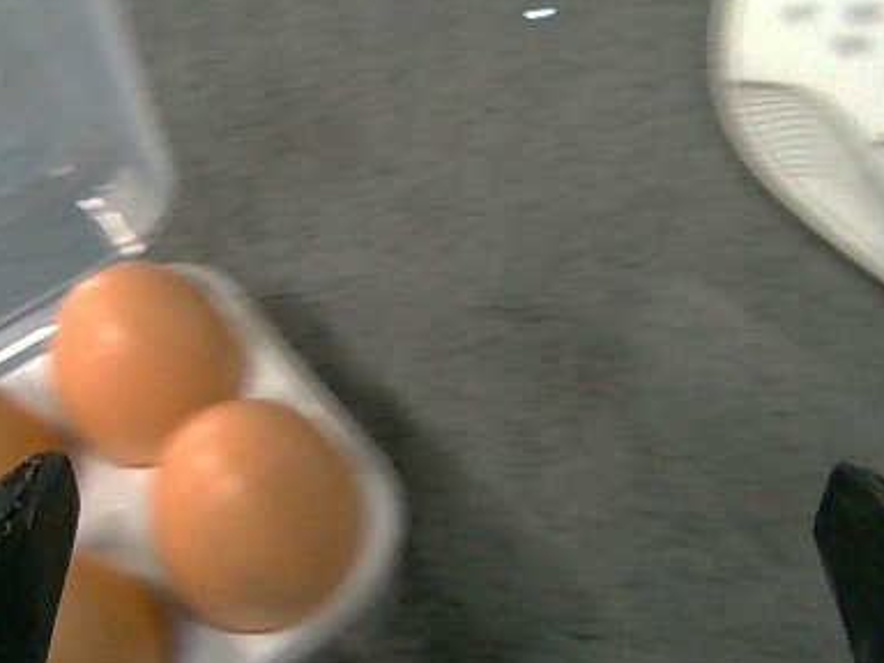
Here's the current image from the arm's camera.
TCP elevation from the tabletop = 11.6 cm
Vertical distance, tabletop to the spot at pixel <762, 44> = 5.8 cm
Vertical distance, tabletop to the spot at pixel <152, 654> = 3.8 cm
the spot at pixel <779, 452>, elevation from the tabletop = 0.0 cm
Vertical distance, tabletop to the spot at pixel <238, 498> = 5.7 cm
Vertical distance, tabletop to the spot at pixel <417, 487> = 0.0 cm
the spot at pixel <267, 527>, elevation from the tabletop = 5.3 cm
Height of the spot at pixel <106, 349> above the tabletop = 5.5 cm
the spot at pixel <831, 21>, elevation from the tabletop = 7.4 cm
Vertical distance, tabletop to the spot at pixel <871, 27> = 7.7 cm
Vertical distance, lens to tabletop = 20.7 cm
